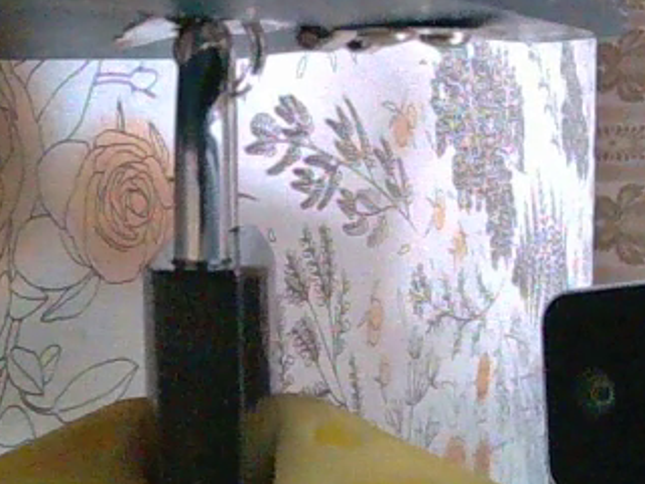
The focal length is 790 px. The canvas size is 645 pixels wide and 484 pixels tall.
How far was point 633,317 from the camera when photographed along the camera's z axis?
167 mm

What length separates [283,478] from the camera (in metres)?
0.072

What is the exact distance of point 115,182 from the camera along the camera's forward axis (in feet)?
0.428

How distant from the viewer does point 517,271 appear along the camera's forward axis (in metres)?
0.411

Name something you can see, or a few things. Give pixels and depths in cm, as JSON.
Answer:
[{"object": "small black squarish padlock", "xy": [204, 357], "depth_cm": 6.6}]

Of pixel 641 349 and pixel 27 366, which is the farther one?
pixel 641 349

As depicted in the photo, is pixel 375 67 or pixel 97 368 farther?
pixel 375 67

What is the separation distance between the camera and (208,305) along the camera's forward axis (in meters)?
0.066

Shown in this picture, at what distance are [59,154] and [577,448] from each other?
0.390ft

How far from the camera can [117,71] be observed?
0.129 m

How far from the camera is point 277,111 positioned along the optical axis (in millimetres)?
181

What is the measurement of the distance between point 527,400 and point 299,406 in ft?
1.204

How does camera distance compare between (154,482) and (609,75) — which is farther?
(609,75)

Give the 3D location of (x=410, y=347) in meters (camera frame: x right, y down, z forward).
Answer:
(0.027, 0.034, 0.268)

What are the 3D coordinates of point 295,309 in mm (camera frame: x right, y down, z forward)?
(-7, 16, 193)

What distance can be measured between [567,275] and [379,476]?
49.9 cm

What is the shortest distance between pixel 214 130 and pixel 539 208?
0.411 m

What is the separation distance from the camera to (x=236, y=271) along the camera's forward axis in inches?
2.66
